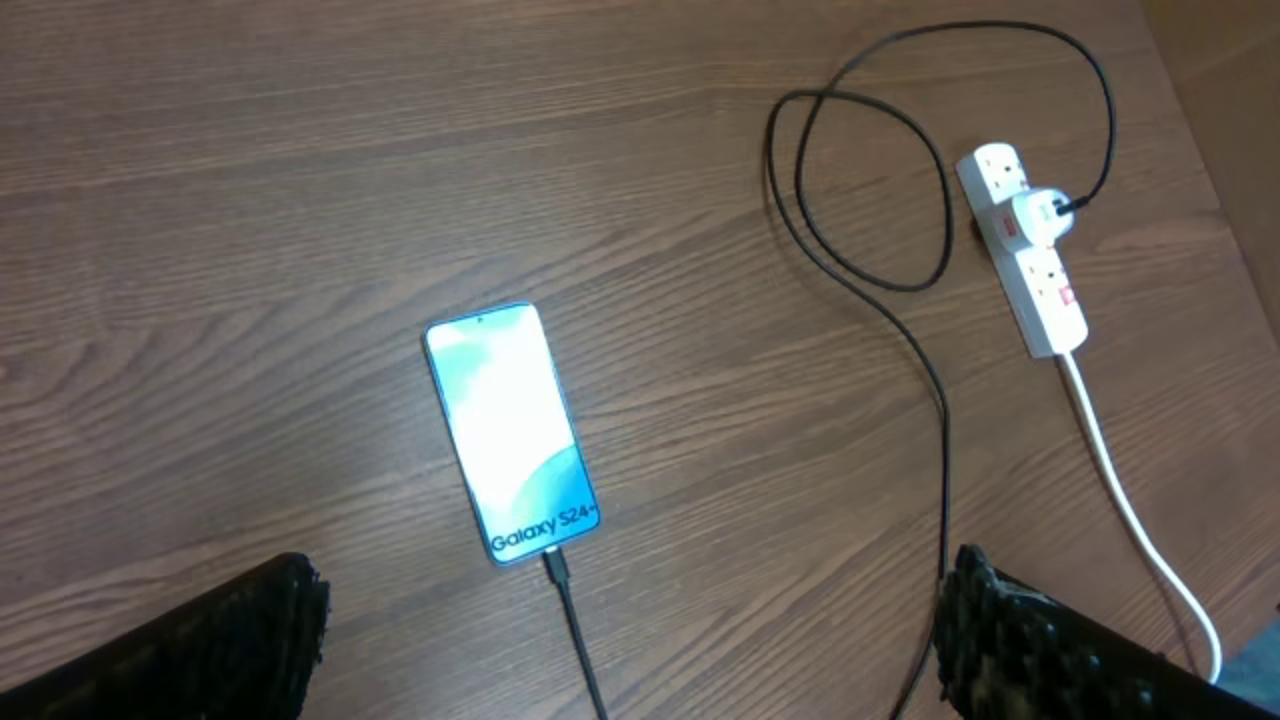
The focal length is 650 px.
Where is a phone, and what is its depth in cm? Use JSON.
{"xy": [501, 391], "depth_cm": 42.0}
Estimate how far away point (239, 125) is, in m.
0.400
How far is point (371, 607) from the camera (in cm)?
37.8
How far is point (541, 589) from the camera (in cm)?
41.4
